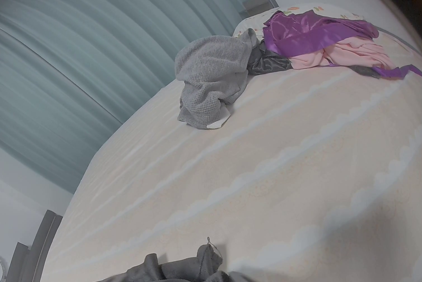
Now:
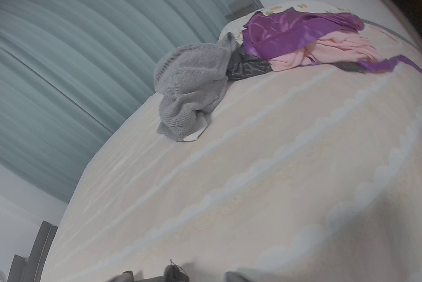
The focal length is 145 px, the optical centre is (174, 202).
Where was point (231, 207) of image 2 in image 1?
[263, 190]
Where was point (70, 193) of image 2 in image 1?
[76, 182]
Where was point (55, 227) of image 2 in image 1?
[59, 217]
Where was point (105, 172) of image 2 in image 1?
[117, 160]
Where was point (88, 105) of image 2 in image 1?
[98, 95]
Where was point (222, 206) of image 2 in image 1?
[253, 188]
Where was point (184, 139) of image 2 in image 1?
[208, 126]
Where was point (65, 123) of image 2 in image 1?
[73, 113]
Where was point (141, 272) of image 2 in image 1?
[165, 255]
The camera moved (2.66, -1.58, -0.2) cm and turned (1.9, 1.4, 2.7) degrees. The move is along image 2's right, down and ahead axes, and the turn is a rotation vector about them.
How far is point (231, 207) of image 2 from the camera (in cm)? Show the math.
Same point in image 1: (263, 190)
Lens distortion: too large to triangulate
Estimated depth ≈ 12.4 cm
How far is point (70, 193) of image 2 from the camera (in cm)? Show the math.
Same point in image 1: (76, 182)
Lens distortion: too large to triangulate
Estimated depth ≈ 199.3 cm
